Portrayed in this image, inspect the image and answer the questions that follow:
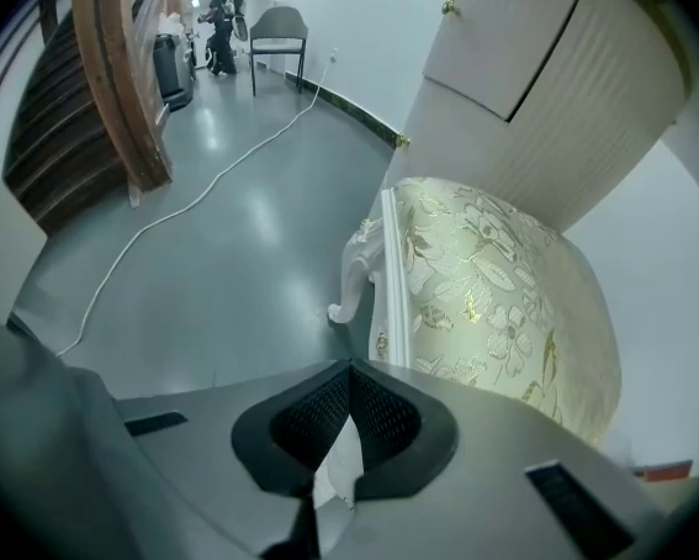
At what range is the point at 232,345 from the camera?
43.6cm

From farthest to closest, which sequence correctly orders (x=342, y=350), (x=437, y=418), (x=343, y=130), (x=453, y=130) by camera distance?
(x=343, y=130)
(x=342, y=350)
(x=453, y=130)
(x=437, y=418)

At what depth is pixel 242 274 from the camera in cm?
53.6

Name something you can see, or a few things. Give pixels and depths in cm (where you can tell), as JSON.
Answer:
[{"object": "glossy grey floor", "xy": [201, 260], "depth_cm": 53.7}, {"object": "dressing table", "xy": [535, 63]}]

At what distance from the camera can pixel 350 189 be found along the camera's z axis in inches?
29.77

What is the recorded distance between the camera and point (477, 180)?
0.186 meters

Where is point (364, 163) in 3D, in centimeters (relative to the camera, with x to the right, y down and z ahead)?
(7.7, -60.2, 85.9)

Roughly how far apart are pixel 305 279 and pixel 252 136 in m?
1.039

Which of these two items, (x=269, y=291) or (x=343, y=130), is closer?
(x=269, y=291)

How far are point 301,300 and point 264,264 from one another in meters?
0.174

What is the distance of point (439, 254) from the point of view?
113mm

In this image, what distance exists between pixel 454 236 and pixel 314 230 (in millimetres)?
575

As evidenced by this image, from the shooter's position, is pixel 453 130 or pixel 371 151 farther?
pixel 371 151

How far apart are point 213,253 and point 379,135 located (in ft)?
3.760

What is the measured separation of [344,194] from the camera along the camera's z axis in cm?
73.7

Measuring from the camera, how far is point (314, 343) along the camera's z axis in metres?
0.468

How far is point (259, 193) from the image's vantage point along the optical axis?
0.686m

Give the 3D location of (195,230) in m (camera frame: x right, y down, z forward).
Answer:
(-0.584, -0.181, 0.572)
